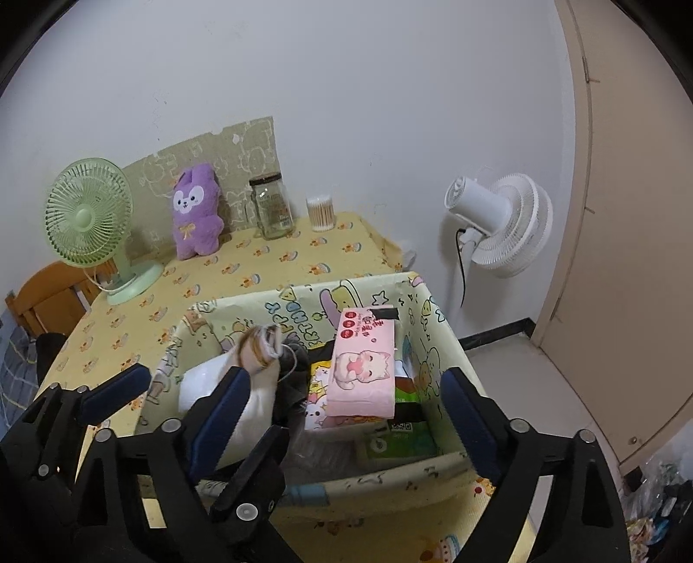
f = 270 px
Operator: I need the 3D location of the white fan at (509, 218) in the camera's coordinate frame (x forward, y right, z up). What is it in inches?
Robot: 21.1, 15.6, 7.6
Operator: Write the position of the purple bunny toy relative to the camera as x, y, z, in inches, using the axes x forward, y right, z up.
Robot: 20.5, -12.9, 6.4
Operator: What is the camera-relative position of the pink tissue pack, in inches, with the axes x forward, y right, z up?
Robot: 6.1, 0.4, -1.9
